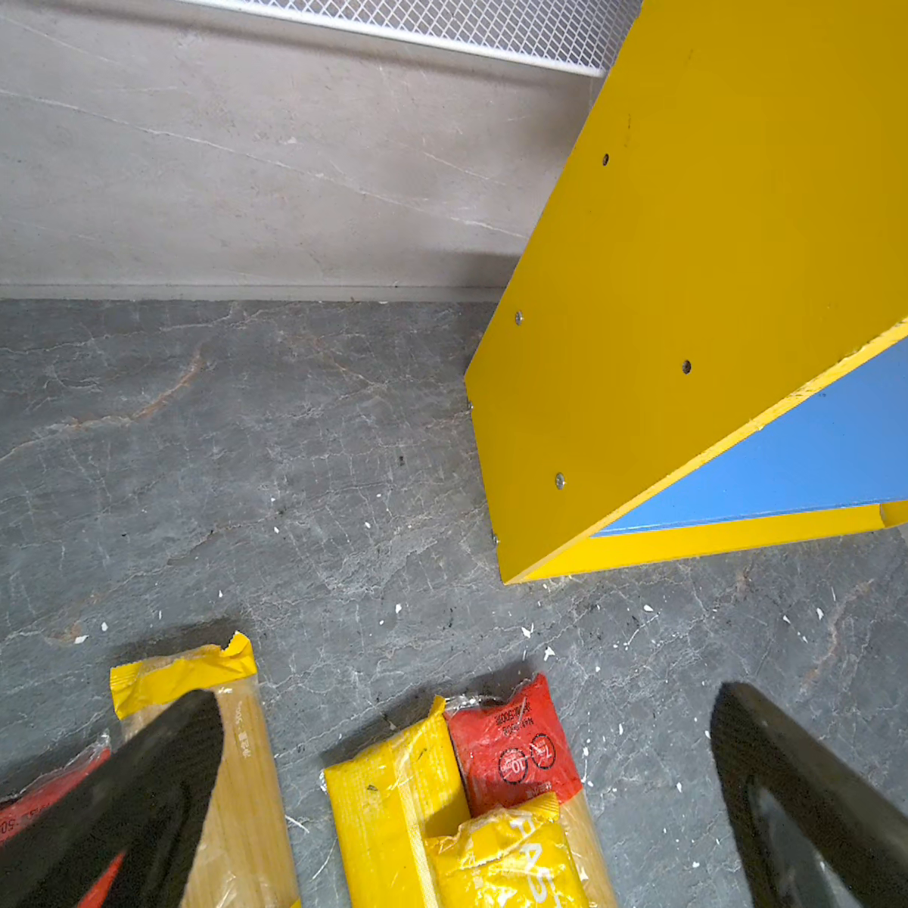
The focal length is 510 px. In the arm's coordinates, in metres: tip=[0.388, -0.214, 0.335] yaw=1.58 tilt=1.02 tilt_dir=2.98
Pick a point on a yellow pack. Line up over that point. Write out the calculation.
Yellow pack: at (503, 865)
Where the gripper would land: (340, 746)
Offset right in the image ≈ 0.101 m
Offset up in the image ≈ -0.060 m
Image right, in the arm's axes = (cos(yaw), sin(yaw)) = (cos(1.58), sin(1.58)) = (-0.009, 1.000)
Image up, in the arm's axes = (-sin(yaw), cos(yaw)) = (-1.000, -0.009)
Move = offset right · image right + offset up · image up = 0.101 · (-0.009, 1.000) + (-0.060) · (-1.000, -0.009) = (0.059, 0.102) m
Goal = tip + move = (0.388, -0.214) + (0.059, 0.102) = (0.447, -0.112) m
Distance to move = √(0.059² + 0.102²) = 0.118 m
Lined up already (within 0.02 m)? 0.118 ≥ 0.02, so no
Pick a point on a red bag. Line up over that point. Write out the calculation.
Red bag: at (513, 751)
Where the gripper would land: (340, 746)
Offset right in the image ≈ 0.119 m
Offset up in the image ≈ -0.004 m
Image right, in the arm's axes = (cos(yaw), sin(yaw)) = (cos(1.58), sin(1.58)) = (-0.009, 1.000)
Image up, in the arm's axes = (-sin(yaw), cos(yaw)) = (-1.000, -0.009)
Move = offset right · image right + offset up · image up = 0.119 · (-0.009, 1.000) + (-0.004) · (-1.000, -0.009) = (0.003, 0.119) m
Goal = tip + move = (0.388, -0.214) + (0.003, 0.119) = (0.391, -0.095) m
Distance to move = √(0.003² + 0.119²) = 0.119 m
Lined up already (within 0.02 m)? 0.119 ≥ 0.02, so no
